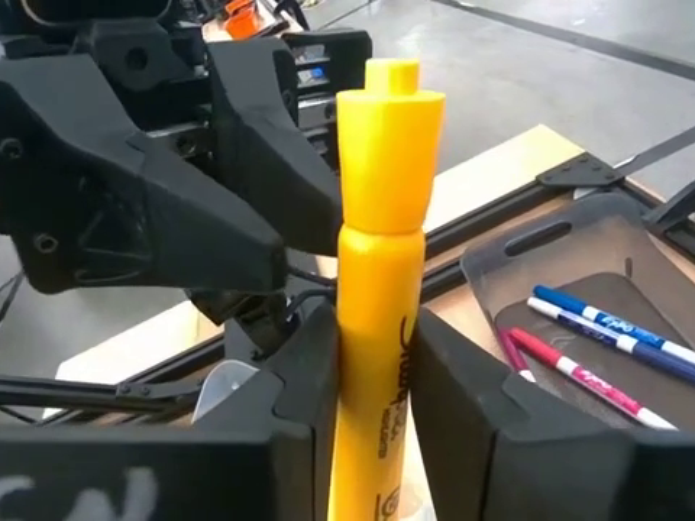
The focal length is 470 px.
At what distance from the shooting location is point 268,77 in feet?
0.445

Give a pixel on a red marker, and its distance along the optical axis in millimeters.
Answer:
(578, 372), 356 millimeters

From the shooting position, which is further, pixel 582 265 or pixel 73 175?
pixel 582 265

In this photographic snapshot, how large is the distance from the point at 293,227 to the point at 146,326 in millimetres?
578

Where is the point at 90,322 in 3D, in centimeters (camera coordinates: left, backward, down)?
(126.5, -223.9, 30.3)

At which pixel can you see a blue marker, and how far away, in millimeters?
(618, 340), 365 millimeters

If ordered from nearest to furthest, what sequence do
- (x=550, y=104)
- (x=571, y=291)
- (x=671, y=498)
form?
1. (x=671, y=498)
2. (x=571, y=291)
3. (x=550, y=104)

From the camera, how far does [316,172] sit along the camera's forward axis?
11.1 centimetres

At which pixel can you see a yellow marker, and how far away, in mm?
[382,217], 85 mm

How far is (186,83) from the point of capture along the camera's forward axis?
0.148 metres

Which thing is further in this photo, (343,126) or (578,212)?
(578,212)

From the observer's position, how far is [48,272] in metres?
0.120

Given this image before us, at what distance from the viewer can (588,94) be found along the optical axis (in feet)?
7.247

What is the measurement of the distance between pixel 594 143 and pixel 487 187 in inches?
64.81

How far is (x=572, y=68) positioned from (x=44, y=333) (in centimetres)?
305.0

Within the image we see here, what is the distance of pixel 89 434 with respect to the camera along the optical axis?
3.4 cm

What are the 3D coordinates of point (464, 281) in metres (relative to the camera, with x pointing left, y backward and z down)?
(-0.118, -0.480, 0.021)

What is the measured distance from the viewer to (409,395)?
0.102m

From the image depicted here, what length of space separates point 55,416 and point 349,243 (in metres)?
0.593

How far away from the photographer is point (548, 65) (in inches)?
100.34

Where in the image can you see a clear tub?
(603, 252)
